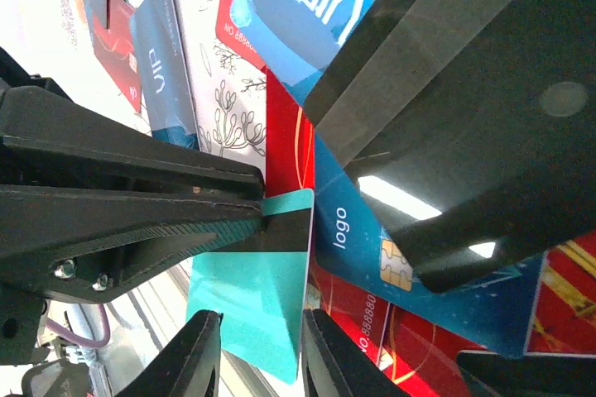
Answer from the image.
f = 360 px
**Within 40 mm, is the end effector aimed at the red card seen at [228, 33]? Write 1 for yes and 0 for no.**
0

**If the hand keeps moving straight where it points, how far until the fingertips are level with the blue VIP card seen at [155, 32]?**
110 mm

**Compute the up-down displacement of the blue VIP card seen at [155, 32] from the gripper's pointing axis in the gripper's frame.**
up 72 mm

**how far till the fingertips are even with the red card seen at [228, 33]**
63 mm

**I'm aiming for the blue VIP card seen at [155, 32]: left or right from here?**
left

